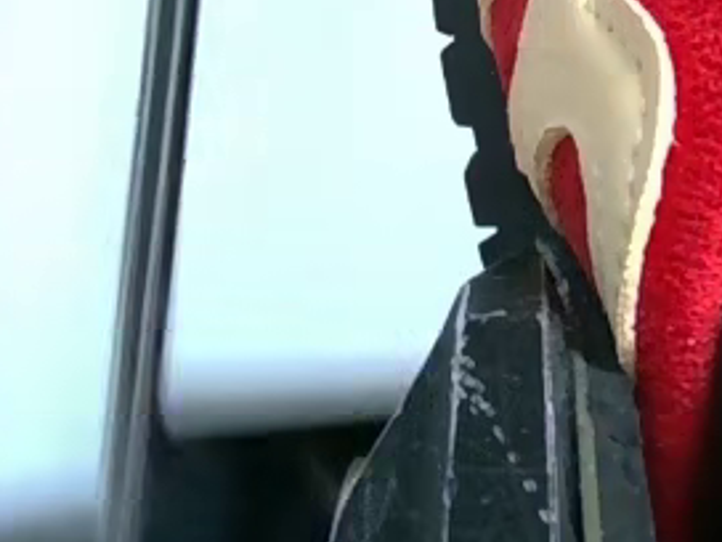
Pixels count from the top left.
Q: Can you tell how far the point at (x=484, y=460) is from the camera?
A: about 2.4 inches
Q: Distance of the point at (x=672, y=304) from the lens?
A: about 2.7 inches
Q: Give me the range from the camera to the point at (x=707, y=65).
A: about 2.8 inches
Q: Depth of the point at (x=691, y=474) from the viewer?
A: about 2.8 inches
